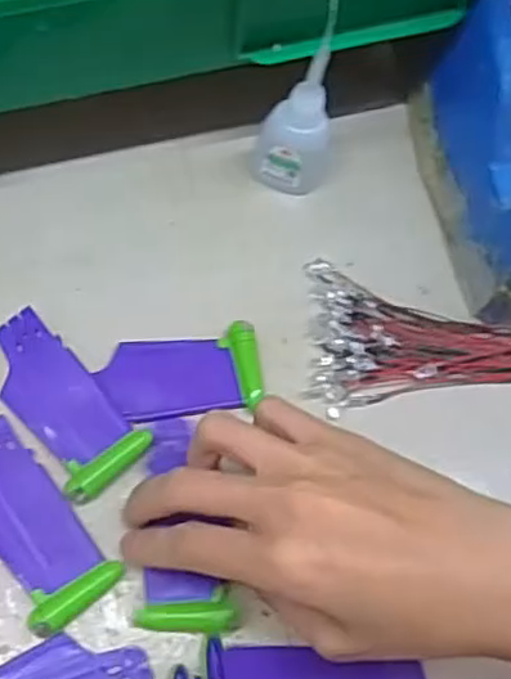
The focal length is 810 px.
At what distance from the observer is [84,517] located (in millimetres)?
347

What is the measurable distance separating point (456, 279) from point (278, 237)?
90 millimetres

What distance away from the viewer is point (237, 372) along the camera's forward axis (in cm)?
37.8

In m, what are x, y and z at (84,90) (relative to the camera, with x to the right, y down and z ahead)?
(-0.078, -0.114, 0.360)

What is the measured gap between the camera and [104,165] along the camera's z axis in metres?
0.412

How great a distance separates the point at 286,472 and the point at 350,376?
91 mm

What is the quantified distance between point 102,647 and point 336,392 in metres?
0.152

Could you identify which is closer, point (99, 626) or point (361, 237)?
point (99, 626)

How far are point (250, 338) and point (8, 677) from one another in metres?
0.180

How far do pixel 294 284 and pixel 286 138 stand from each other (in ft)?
0.234

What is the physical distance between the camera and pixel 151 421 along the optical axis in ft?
1.197

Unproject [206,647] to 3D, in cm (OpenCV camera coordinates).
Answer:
(-2.1, 12.6, 33.5)

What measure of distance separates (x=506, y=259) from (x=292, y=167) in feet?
0.358

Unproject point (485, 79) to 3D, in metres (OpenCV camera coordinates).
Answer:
(0.102, -0.118, 0.383)

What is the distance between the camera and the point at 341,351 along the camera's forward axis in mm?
390

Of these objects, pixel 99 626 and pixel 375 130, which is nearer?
pixel 99 626

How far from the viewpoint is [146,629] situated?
1.104 ft

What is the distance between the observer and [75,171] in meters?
0.408

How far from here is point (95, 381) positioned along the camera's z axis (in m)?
0.366

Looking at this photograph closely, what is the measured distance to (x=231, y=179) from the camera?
42.1 centimetres
